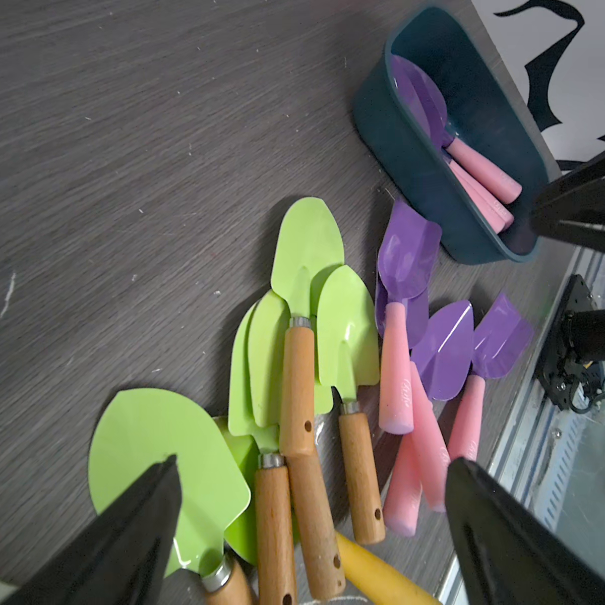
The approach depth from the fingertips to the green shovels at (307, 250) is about 0.198 m.
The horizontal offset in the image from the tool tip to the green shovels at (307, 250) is 0.001 m right.
